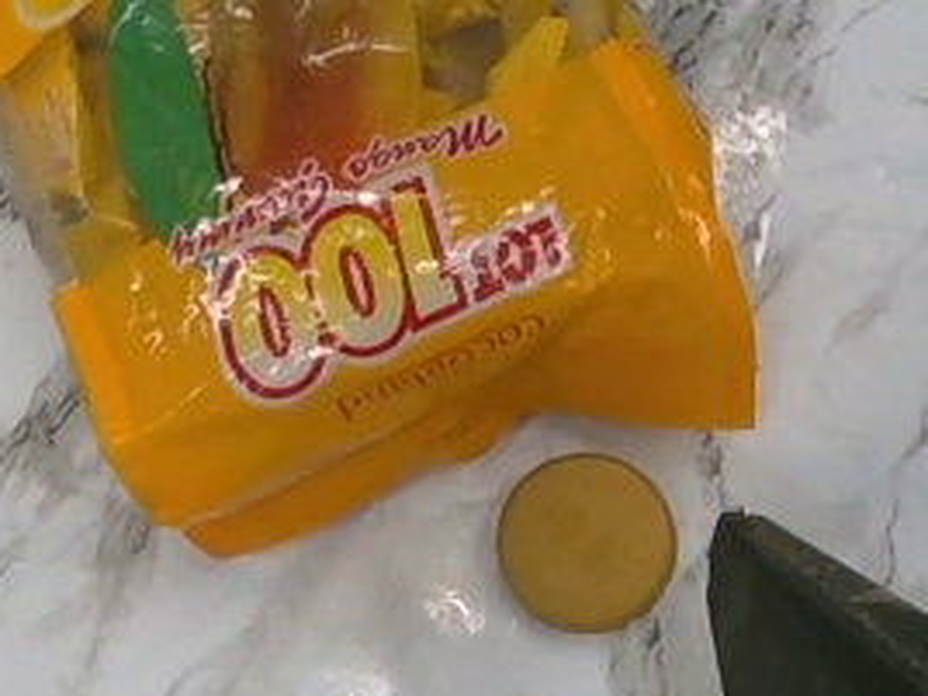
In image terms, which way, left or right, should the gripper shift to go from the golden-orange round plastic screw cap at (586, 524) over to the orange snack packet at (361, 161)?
Left

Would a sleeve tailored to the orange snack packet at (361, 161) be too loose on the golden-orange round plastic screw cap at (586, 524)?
Yes

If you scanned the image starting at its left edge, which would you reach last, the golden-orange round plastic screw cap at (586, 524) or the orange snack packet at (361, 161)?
The golden-orange round plastic screw cap

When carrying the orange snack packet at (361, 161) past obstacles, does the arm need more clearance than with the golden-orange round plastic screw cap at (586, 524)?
Yes

